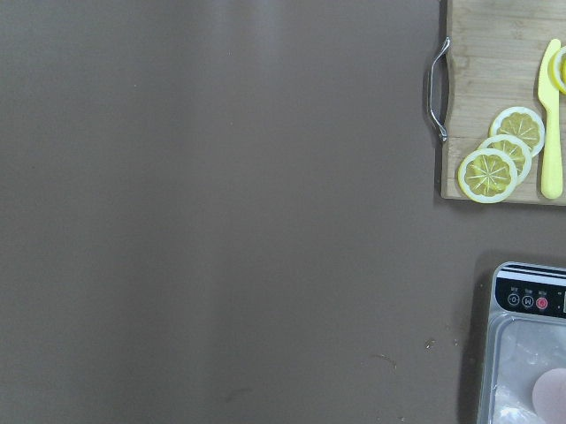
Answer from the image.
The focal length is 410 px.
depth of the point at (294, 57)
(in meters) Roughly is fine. around 0.46 m
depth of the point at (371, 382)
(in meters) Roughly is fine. around 0.44 m
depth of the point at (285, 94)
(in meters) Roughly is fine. around 0.46 m
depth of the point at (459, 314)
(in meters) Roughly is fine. around 0.44 m
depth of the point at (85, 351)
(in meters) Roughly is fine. around 0.44 m
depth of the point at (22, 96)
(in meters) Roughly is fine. around 0.46 m
